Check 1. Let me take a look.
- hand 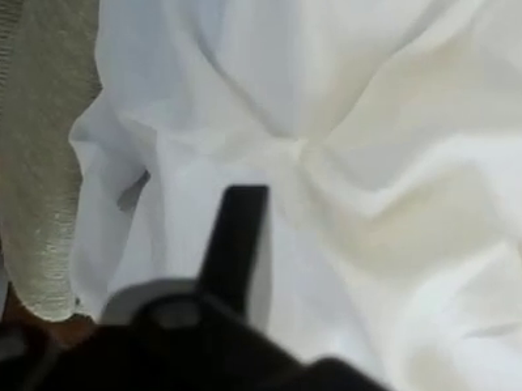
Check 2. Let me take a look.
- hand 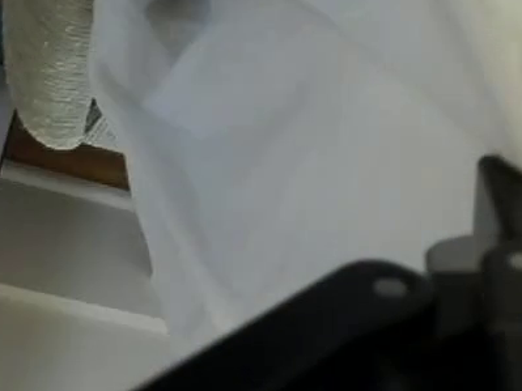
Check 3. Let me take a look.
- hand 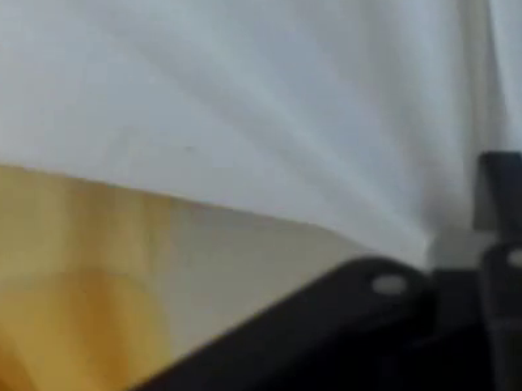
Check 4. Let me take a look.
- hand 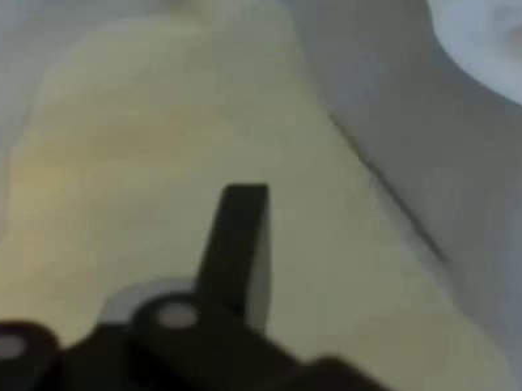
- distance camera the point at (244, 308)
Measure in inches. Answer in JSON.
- {"result_in": 5.1}
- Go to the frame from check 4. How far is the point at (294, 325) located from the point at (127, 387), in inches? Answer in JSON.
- {"result_in": 5.3}
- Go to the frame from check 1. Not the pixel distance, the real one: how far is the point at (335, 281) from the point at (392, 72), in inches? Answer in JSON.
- {"result_in": 2.7}
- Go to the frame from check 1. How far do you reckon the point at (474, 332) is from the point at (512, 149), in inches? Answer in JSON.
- {"result_in": 2.6}
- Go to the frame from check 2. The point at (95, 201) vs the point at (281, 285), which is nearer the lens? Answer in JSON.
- {"result": "point at (281, 285)"}
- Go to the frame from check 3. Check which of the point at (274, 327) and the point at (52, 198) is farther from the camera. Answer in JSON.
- {"result": "point at (52, 198)"}
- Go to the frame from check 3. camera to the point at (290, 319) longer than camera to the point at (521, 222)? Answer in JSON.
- {"result": false}
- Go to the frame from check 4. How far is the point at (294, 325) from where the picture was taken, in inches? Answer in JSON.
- {"result_in": 9.7}
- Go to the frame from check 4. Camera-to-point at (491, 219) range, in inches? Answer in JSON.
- {"result_in": 10.1}
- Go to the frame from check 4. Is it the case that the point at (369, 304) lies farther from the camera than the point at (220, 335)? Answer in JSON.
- {"result": true}
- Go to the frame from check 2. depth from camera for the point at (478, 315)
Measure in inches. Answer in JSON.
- {"result_in": 4.7}
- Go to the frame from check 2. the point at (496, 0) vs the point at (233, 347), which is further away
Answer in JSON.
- {"result": "point at (496, 0)"}
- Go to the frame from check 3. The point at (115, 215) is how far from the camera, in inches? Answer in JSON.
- {"result_in": 12.2}
